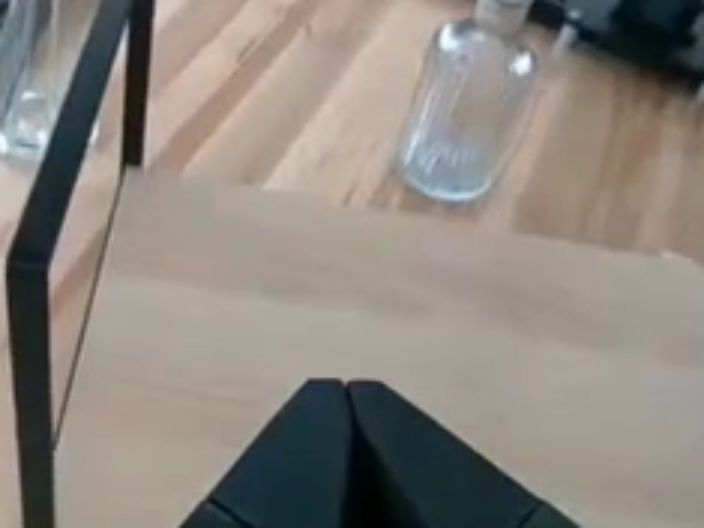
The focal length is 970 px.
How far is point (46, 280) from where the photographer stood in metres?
0.238

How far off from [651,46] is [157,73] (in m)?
0.362

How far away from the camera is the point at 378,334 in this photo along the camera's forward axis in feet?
1.404

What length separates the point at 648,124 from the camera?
0.685m

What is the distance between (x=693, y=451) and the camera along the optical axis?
0.425 metres

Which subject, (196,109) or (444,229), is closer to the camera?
(444,229)

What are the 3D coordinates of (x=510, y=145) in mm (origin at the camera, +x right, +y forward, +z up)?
(91, 576, 69)

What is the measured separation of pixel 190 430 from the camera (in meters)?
0.371

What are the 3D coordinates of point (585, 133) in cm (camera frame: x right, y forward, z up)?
(15.3, 66.0, 8.7)

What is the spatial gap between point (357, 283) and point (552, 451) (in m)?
0.112

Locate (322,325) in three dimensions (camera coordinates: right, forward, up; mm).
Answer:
(-14, 424, -27)

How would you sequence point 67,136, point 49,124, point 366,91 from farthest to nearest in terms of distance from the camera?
1. point 366,91
2. point 49,124
3. point 67,136

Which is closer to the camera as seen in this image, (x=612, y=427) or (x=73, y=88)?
(x=73, y=88)

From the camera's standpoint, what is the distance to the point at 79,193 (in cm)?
51.2

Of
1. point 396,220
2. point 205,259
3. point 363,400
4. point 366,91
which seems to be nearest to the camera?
point 363,400

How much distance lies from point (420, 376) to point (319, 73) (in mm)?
288

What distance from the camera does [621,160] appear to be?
0.646 metres

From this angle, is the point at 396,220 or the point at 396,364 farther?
the point at 396,220

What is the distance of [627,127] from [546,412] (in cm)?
31.7

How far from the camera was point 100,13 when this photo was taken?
317mm

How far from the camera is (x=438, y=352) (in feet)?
1.408

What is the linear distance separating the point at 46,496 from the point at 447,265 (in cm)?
22.9

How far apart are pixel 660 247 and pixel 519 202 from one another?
0.283 feet
